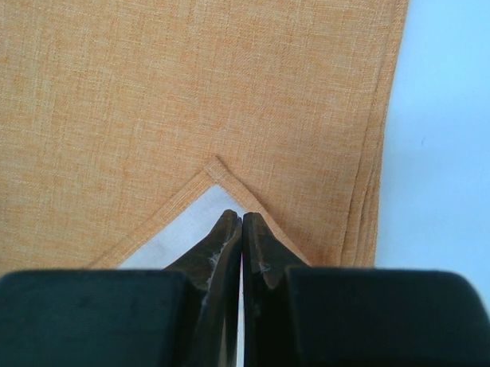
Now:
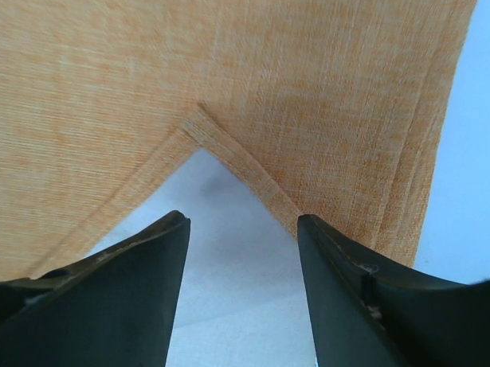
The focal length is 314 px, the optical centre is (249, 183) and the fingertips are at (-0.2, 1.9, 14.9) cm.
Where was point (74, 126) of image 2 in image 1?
[136, 167]
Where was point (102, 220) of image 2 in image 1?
[144, 231]
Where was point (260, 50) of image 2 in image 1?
[256, 125]
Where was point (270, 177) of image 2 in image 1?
[261, 206]
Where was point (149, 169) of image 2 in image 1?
[181, 195]
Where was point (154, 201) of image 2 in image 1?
[181, 219]
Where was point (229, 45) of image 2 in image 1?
[237, 121]
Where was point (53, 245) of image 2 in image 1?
[106, 249]
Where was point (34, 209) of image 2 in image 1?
[100, 222]
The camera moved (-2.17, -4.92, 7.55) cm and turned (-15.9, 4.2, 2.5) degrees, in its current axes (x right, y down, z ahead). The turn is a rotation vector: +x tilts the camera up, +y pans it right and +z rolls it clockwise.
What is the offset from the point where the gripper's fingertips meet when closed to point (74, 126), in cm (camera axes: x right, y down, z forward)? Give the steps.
Match in image 1: (136, 167)
Lens distortion: small
Without the rotation = (136, 167) rotated by (15.9, -4.2, -2.5) degrees = (100, 80)
Disparity in y = 80 - 126 = -46 px
Pixels from centre = 80 - 183 = -103 px
Depth = (focal length × move down - pixels from centre × move ahead) / disparity = (314 × (-4.92) - (-103) × 7.55) / (-46) = (-1544.88 - (-777.65)) / (-46) = -767.23 / (-46) = 16.7 cm
Right of the camera ≈ -9.5 cm
Down from the camera ≈ -3.1 cm
Offset = (right, down, depth) - fingertips = (-9.5, -3.1, 16.7) - (-0.2, 1.9, 14.9) = (-9.3, -5.0, 1.8) cm
If I closed now, would that point be between the fingertips? no
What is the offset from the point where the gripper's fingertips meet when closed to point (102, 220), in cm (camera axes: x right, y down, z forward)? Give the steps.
Match in image 1: (144, 231)
Lens distortion: small
Without the rotation = (144, 231) rotated by (15.9, -4.2, -2.5) degrees = (119, 149)
Disparity in y = 149 - 220 = -71 px
Pixels from centre = 149 - 183 = -34 px
Depth = (focal length × move down - pixels from centre × move ahead) / disparity = (314 × (-4.92) - (-34) × 7.55) / (-71) = (-1544.88 - (-256.7)) / (-71) = -1288.18 / (-71) = 18.1 cm
Right of the camera = (x - centre x) × depth / focal length = (102 - 249) × 18.1 / 314 = -8.5 cm
Down from the camera = (y - centre y) × depth / focal length = (220 - 183) × 18.1 / 314 = 2.1 cm
Offset = (right, down, depth) - fingertips = (-8.5, 2.1, 18.1) - (-0.2, 1.9, 14.9) = (-8.3, 0.2, 3.2) cm
If I closed now, would that point be between the fingertips? no
